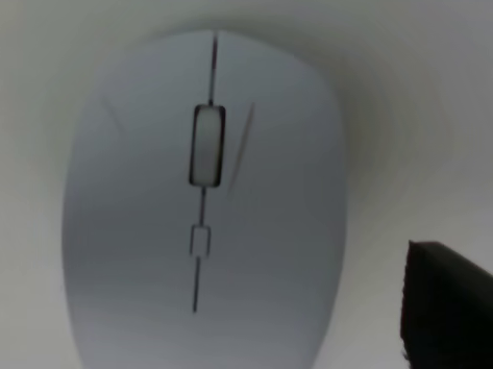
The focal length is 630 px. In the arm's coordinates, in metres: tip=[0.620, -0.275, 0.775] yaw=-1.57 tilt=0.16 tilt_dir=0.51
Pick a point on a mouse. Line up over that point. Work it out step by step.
Mouse: pixel (203, 202)
Where the gripper would land: (177, 251)
Offset right in the picture ≈ 0.005 m
Offset up in the picture ≈ 0.011 m
Picture right, in the arm's axes = (cos(yaw), sin(yaw)) = (cos(-1.57), sin(-1.57)) = (0.001, -1.000)
Picture up, in the arm's axes = (-sin(yaw), cos(yaw)) = (1.000, 0.001)
Move = offset right * picture right + offset up * picture up = 0.005 * (0.001, -1.000) + 0.011 * (1.000, 0.001) = (0.011, -0.005) m
Goal = tip + move = (0.620, -0.275) + (0.011, -0.005) = (0.631, -0.280) m
Length of the move = sqrt(0.011^2 + (-0.005)^2) = 0.012 m
Lined up before the move (within 0.02 m)? 0.012 < 0.02, so yes
